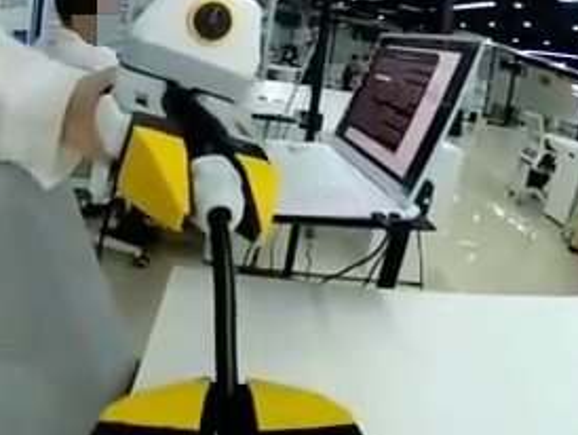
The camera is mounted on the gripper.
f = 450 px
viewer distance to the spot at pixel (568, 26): 444.4 cm
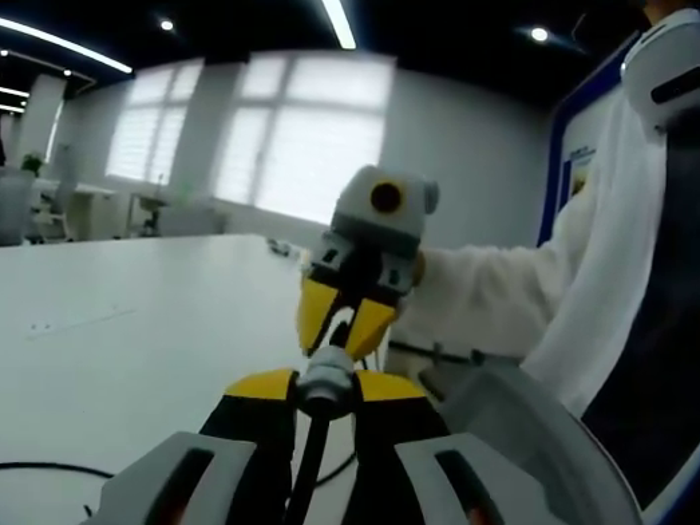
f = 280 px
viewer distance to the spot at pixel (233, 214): 259.1 cm
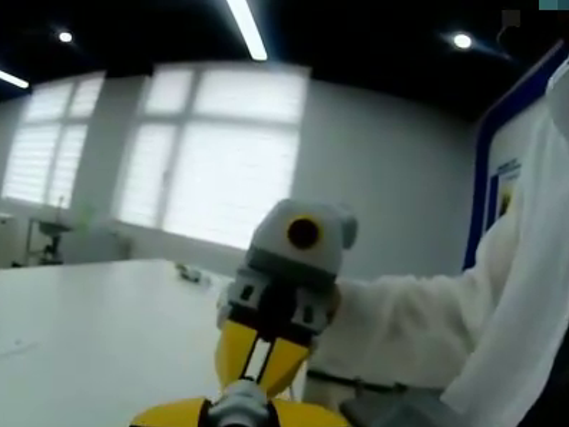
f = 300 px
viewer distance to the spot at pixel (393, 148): 242.6 cm
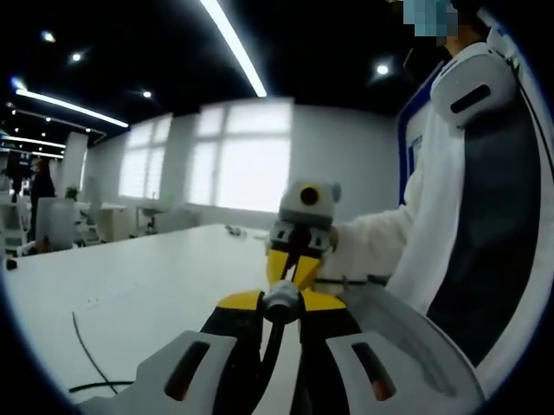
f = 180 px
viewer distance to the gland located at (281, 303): 9.0 cm
